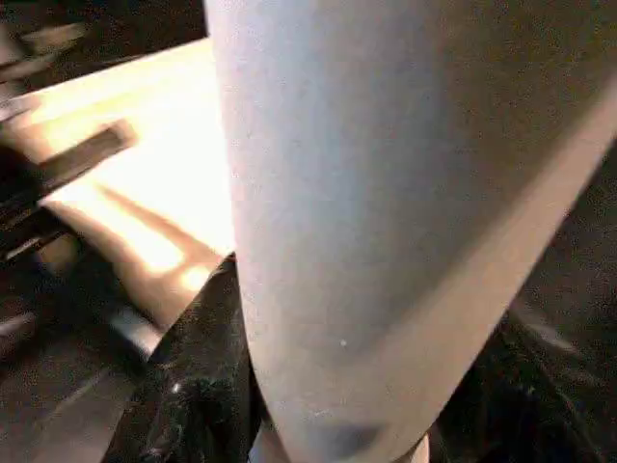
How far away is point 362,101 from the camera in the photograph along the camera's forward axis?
37mm

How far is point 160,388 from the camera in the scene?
63mm

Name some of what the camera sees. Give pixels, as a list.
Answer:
- tube [387, 192]

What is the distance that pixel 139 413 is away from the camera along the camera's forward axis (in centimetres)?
6.0

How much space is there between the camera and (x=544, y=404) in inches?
2.47
